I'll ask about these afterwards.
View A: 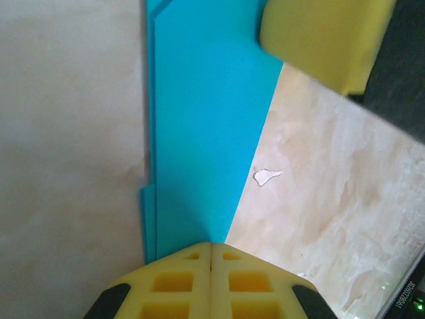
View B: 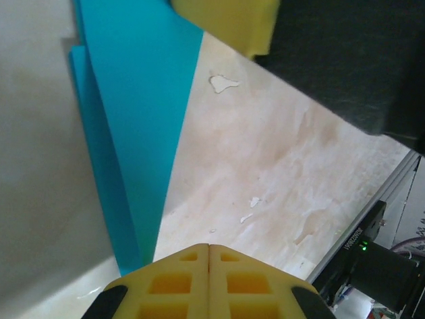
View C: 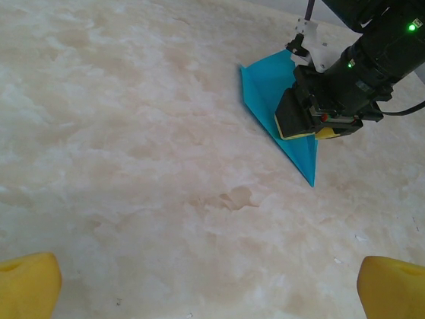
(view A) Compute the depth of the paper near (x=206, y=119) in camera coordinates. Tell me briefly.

Roughly 81 mm from the viewpoint.

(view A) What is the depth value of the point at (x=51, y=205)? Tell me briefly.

Close to 61 mm.

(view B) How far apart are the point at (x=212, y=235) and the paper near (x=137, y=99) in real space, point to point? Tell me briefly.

79 mm or so.

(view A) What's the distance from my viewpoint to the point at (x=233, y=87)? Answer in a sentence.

That's 85 mm.

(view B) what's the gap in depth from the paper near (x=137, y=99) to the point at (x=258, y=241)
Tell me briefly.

87 mm, approximately.

